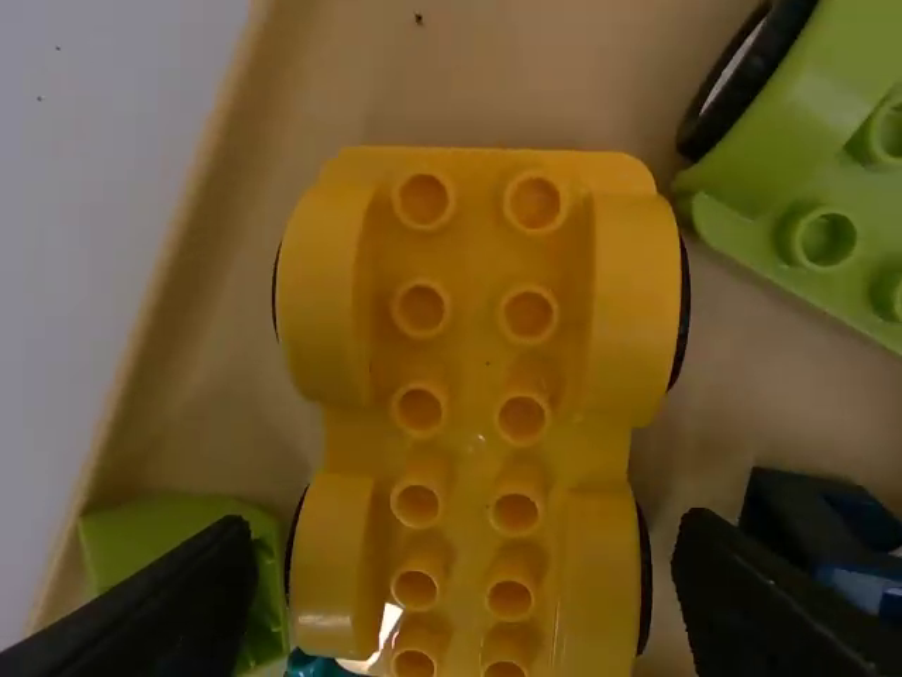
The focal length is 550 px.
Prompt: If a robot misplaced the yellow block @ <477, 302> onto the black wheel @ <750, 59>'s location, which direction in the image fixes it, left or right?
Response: left

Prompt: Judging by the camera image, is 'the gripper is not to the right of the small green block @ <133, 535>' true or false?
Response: false

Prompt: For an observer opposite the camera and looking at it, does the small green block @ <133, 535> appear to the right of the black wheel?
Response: yes

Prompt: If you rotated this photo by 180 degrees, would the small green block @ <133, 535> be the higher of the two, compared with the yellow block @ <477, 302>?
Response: yes

